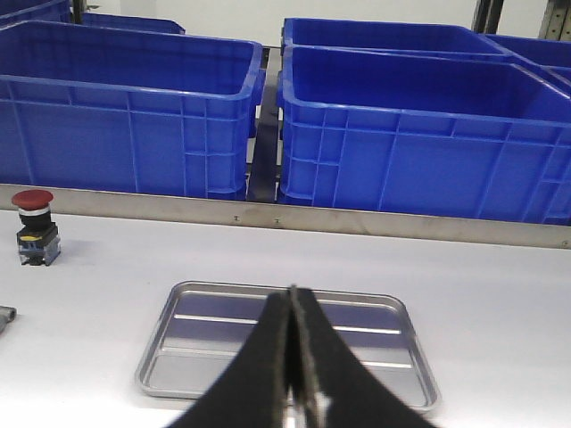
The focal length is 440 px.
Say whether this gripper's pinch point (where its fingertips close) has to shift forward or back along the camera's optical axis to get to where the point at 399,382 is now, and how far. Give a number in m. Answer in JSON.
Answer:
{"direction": "forward", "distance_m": 0.246}

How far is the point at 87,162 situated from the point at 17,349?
0.906 feet

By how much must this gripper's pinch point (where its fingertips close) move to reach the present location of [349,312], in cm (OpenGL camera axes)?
(6.4, -7.7, -32.6)

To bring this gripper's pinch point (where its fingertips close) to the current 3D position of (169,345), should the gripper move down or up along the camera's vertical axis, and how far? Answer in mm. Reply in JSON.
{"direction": "down", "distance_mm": 90}

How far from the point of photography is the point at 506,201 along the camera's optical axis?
0.594m

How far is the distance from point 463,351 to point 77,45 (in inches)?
30.54

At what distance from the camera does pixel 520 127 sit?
53.3 cm

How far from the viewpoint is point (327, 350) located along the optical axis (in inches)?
3.26

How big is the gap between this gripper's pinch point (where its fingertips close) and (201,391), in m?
0.255

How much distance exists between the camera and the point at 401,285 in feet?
1.629

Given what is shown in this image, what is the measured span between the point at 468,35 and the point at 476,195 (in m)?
0.603

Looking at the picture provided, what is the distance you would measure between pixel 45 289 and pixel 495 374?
429 millimetres

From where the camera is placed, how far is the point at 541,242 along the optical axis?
613mm

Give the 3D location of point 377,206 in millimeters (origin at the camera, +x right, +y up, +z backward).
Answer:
(130, -3, -604)

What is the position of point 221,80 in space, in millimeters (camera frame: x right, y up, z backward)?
(-113, 228, -816)

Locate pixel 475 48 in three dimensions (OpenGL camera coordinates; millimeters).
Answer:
(428, 346, -988)

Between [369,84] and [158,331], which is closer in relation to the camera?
[158,331]

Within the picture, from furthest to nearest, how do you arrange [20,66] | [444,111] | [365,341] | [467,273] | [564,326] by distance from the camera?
[444,111]
[20,66]
[467,273]
[564,326]
[365,341]

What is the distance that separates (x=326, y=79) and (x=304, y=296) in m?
0.749

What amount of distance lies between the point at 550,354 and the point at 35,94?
617 millimetres

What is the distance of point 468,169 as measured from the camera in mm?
569

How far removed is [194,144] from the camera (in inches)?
22.05

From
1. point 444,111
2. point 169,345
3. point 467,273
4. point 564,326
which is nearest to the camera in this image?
point 169,345

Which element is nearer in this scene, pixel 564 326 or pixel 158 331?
pixel 158 331

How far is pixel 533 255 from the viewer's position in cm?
58.7

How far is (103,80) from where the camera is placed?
0.815m

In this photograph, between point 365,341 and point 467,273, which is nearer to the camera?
point 365,341
